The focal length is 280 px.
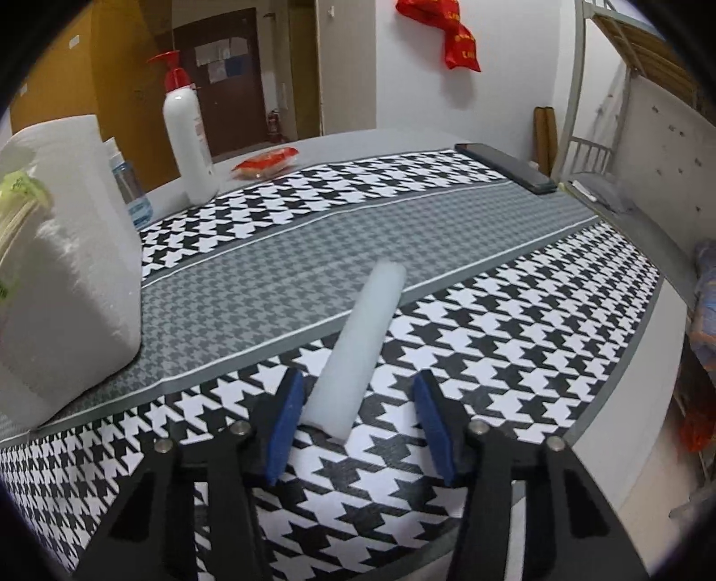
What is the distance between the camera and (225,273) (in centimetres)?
18.5

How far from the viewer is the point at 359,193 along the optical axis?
25.5 cm

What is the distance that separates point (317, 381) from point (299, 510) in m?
0.060

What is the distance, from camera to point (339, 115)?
140.5 cm

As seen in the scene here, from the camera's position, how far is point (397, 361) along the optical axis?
136 millimetres

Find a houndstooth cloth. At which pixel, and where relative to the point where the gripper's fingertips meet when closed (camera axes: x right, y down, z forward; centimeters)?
(313, 232), offset (-3.7, -9.4, 8.3)

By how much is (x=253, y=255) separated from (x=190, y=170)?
0.154 meters

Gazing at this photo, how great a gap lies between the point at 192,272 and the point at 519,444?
0.229 meters

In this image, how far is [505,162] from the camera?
0.316 m

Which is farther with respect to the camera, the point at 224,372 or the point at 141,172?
the point at 141,172

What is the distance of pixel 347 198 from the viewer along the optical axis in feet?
0.817

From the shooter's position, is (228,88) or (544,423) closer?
(544,423)

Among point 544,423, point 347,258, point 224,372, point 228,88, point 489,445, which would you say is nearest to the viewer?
point 489,445

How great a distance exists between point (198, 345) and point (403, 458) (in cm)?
12.8

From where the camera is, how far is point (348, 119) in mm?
1331

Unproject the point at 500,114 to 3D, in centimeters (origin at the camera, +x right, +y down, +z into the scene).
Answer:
(91.1, -122.0, 126.9)

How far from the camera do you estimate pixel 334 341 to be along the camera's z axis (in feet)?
0.476

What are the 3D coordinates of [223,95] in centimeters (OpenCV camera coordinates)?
(-165.9, -256.6, 232.5)

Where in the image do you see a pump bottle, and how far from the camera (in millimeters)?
[186, 129], 198 millimeters
